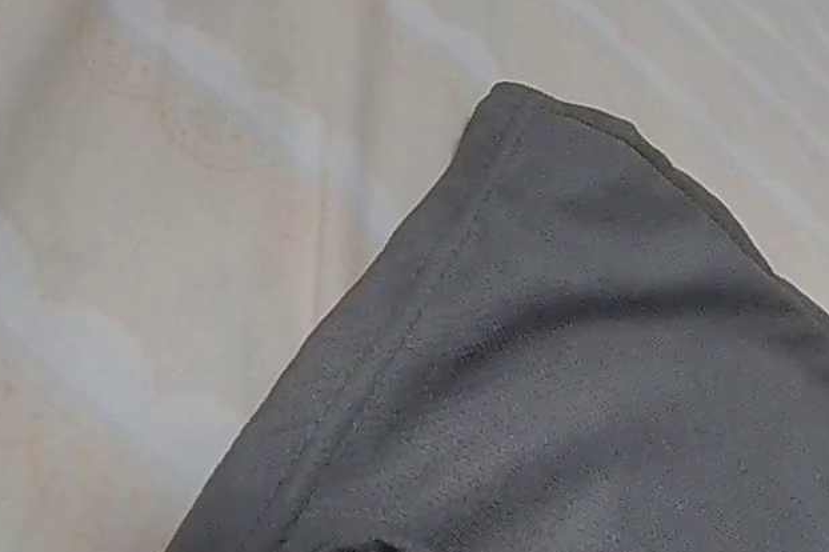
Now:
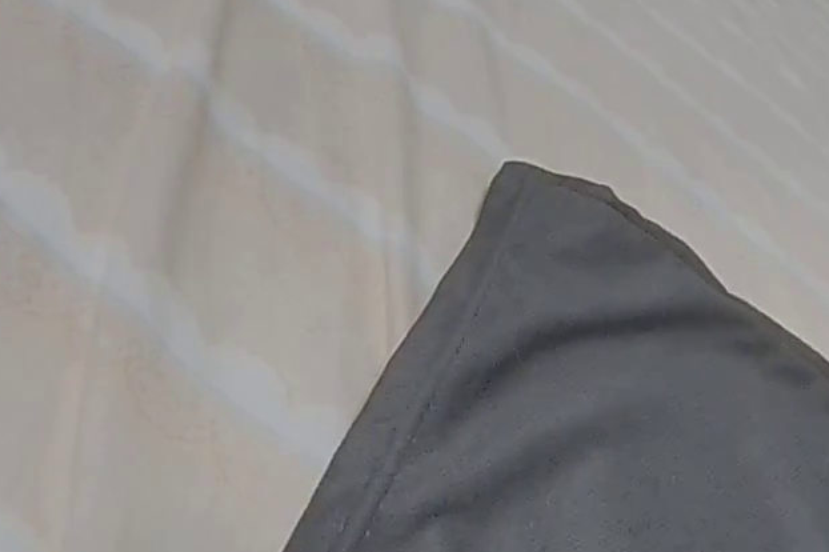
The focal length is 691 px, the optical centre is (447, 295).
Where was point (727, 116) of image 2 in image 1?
[761, 69]
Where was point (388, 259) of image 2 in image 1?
[326, 194]
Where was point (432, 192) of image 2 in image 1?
[396, 113]
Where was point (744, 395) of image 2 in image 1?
[788, 404]
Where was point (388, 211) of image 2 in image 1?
[332, 131]
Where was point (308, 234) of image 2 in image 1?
[215, 153]
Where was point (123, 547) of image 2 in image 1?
out of view
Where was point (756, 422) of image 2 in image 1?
[802, 439]
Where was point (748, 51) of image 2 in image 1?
[781, 6]
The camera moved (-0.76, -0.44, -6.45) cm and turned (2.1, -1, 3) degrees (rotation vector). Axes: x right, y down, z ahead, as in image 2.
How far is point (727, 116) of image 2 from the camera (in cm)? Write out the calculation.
Match in image 1: (761, 69)
Lens distortion: too large to triangulate
Depth by eye ≈ 39.8 cm
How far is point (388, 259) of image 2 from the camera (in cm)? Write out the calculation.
Match in image 1: (326, 194)
Lens distortion: small
Corrected for the turn = (326, 194) rotated by (-2.1, 1, -3) degrees = (334, 226)
Parallax in x = 334 - 388 = -54 px
Pixels from centre = 334 - 447 = -113 px
Depth = (focal length × move right - pixels from centre × move ahead) / parallax = (691 × (-0.76) - (-113) × (-6.45)) / (-54) = (-525.16 - 728.85) / (-54) = -1254.01 / (-54) = 23.2 cm
